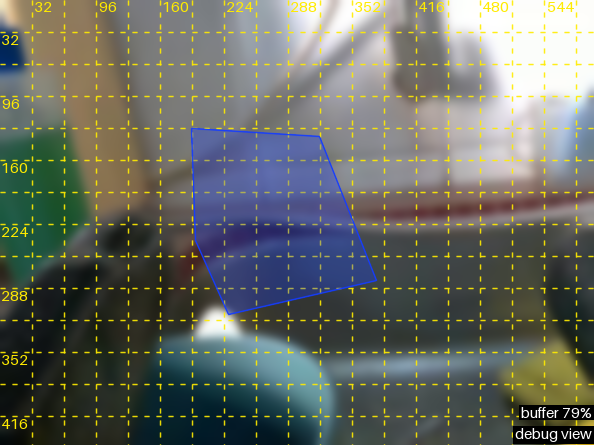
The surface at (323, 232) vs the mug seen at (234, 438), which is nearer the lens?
the mug seen at (234, 438)
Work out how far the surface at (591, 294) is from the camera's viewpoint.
8.6 cm
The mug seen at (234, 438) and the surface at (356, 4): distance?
47.3 cm
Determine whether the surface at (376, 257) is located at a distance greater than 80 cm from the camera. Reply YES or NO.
NO
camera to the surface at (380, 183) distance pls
61.5 cm
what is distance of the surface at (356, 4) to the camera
56.1 cm
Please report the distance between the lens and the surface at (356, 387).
55.6 cm
